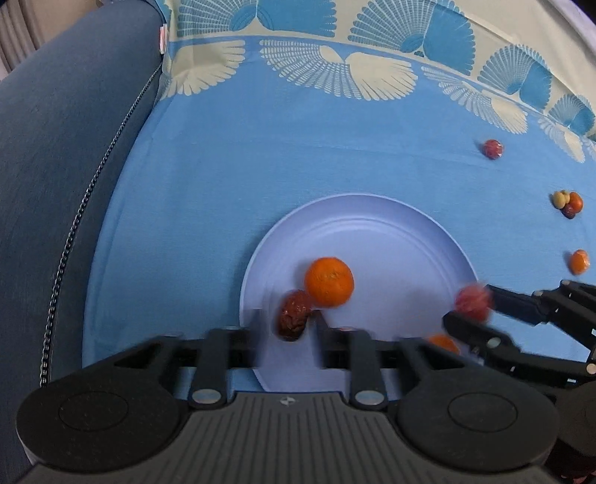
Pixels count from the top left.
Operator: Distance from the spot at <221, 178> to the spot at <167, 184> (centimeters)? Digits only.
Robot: 5.6
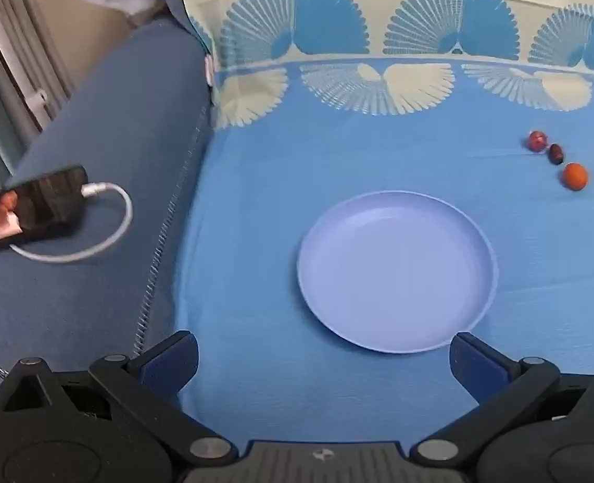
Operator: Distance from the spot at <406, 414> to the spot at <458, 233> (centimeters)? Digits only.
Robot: 20.3
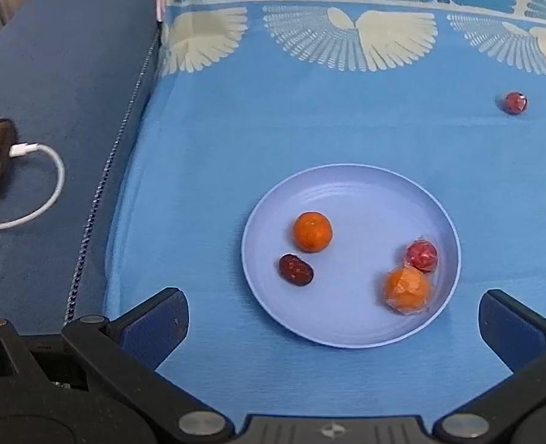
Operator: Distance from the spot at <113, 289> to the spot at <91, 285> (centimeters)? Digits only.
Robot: 2.1
